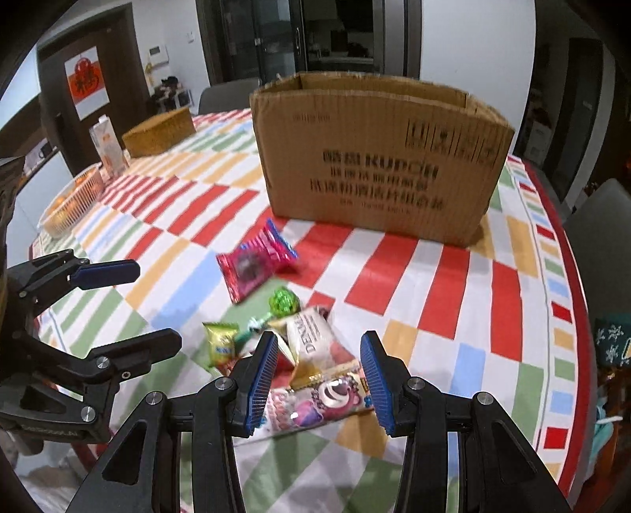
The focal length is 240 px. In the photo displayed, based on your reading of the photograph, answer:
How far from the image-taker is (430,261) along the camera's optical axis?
0.764 ft

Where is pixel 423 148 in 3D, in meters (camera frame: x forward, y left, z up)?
(0.166, -0.085, 0.101)

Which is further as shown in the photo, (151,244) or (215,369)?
(151,244)

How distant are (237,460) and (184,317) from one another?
0.14 meters

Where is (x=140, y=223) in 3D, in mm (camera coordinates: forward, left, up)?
(317, 293, 80)

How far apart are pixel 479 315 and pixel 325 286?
0.15 meters

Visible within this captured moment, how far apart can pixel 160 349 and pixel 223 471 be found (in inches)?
3.37

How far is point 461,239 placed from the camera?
0.23 meters

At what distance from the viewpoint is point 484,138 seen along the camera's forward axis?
0.14 metres

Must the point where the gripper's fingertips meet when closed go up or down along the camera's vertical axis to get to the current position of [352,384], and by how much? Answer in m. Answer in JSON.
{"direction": "down", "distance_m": 0.042}

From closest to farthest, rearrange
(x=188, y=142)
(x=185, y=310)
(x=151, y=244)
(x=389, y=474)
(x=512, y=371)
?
1. (x=389, y=474)
2. (x=512, y=371)
3. (x=185, y=310)
4. (x=151, y=244)
5. (x=188, y=142)

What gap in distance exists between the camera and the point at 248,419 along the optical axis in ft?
0.21

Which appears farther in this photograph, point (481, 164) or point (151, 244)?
point (151, 244)

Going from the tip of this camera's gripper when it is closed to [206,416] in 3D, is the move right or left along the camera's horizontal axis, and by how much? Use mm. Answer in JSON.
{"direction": "left", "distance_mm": 35}

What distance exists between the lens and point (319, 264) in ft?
0.79

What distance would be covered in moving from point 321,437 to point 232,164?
1.430 ft

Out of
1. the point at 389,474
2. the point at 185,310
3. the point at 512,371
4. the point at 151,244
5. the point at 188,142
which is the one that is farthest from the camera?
the point at 188,142

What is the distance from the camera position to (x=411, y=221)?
23.5 cm

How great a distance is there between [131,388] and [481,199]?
0.38m

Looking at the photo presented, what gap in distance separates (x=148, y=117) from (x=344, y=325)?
245.8 cm

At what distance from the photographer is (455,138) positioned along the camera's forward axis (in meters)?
0.15

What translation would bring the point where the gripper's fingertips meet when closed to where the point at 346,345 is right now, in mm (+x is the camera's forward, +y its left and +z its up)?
(58, -21, -22)

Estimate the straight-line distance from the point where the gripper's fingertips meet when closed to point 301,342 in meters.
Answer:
0.04

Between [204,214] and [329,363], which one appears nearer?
[329,363]

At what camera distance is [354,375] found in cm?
16.1

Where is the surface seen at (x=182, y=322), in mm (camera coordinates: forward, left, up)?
(206, 132, -49)

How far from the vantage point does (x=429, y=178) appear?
0.617 feet
